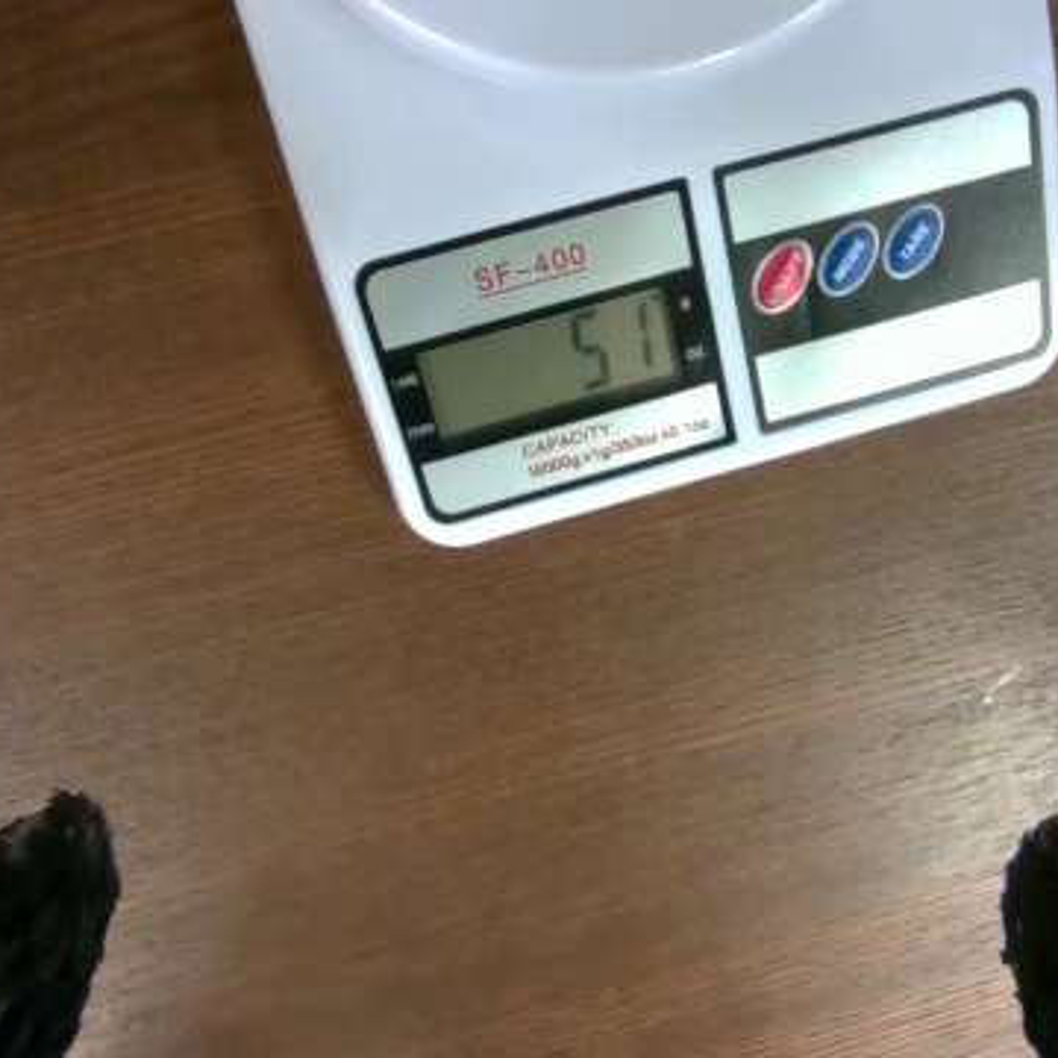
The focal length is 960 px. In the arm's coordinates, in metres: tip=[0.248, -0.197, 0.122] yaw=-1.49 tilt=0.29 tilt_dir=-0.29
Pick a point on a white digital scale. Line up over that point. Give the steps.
White digital scale: pixel (683, 216)
Where the gripper would land: (512, 573)
Gap right in the image ~ 0.033 m
Gap up in the image ~ 0.078 m
Image right, in the arm's axes = (cos(yaw), sin(yaw)) = (cos(-1.49), sin(-1.49)) = (0.081, -0.997)
Image up, in the arm's axes = (-sin(yaw), cos(yaw)) = (0.997, 0.081)
Move = gap right * image right + gap up * image up = 0.033 * (0.081, -0.997) + 0.078 * (0.997, 0.081) = (0.080, -0.027) m
Target = tip + move = (0.248, -0.197) + (0.080, -0.027) = (0.328, -0.224) m
Length of the move = sqrt(0.080**2 + (-0.027)**2) = 0.084 m
Lined up before moving (within 0.02 m)? 0.084 >= 0.02, so no
